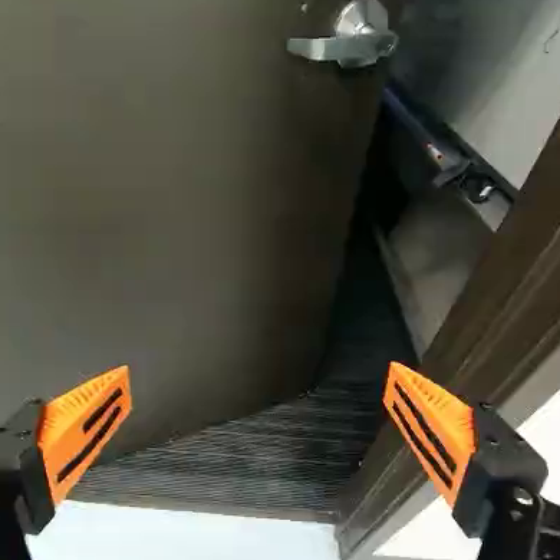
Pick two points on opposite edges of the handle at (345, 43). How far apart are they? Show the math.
Actual size ~ 7.5 cm
Opposite edges: (333, 23), (361, 68)
Apparent size = sqrt((361 - 333)**2 + (68 - 23)**2) = 53 px
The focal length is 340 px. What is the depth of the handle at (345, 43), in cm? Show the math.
Distance = focal length * actual size / apparent size = 340 * 7.5 / 53 = 48.1 cm
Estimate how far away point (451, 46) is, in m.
1.039
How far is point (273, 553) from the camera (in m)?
0.816
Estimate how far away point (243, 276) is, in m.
0.719
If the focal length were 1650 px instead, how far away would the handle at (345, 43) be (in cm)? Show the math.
Distance = focal length * actual size / apparent size = 1650 * 7.5 / 53 = 233.5 cm
